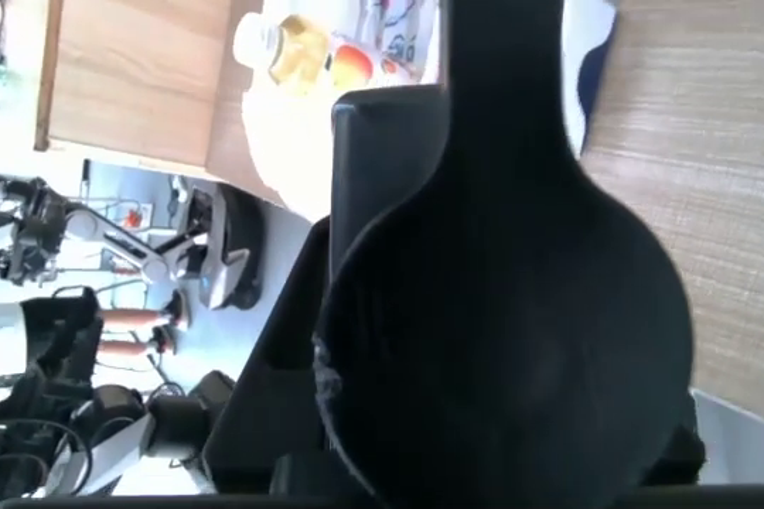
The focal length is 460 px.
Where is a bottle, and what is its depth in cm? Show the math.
Location: (314, 61)
Endpoints: (309, 94), (334, 34)
Span in pixels = sqrt((334 - 309)**2 + (94 - 34)**2) = 65 px
Real span ~ 5.2 cm
Distance from the camera = focal length * real span / span in pixels = 460 * 5.2 / 65 = 36.8 cm
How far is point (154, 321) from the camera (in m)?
2.713
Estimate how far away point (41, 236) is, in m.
1.538
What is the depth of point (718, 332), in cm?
27.1
